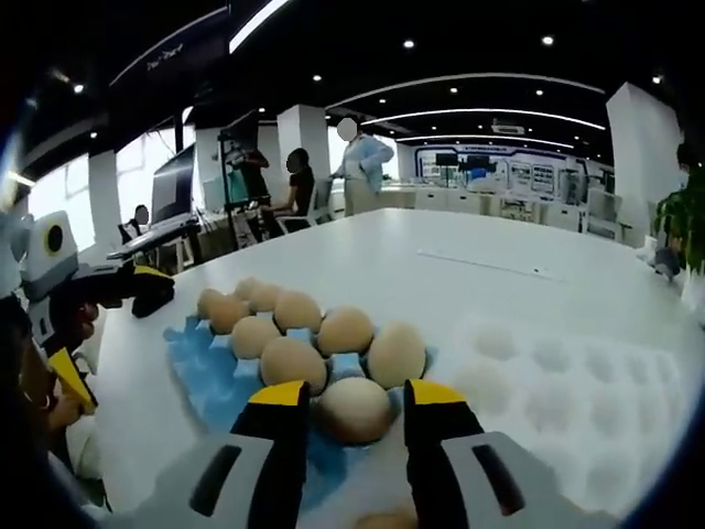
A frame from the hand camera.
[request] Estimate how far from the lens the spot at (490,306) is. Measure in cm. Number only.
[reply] 25.6
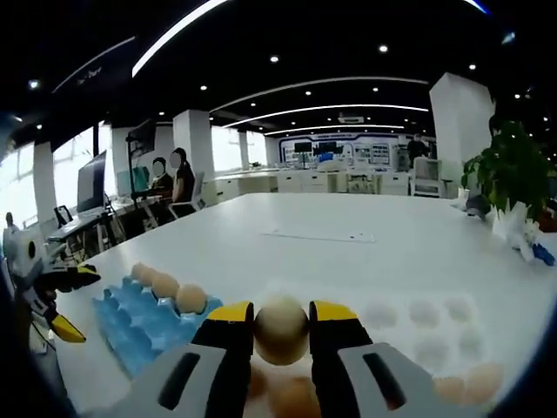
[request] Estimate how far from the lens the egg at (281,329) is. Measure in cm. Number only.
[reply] 9.3
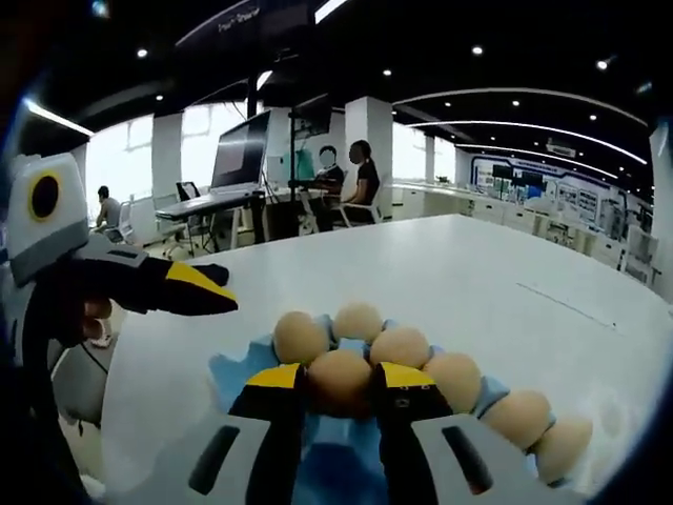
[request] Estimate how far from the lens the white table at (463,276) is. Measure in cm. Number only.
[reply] 34.0
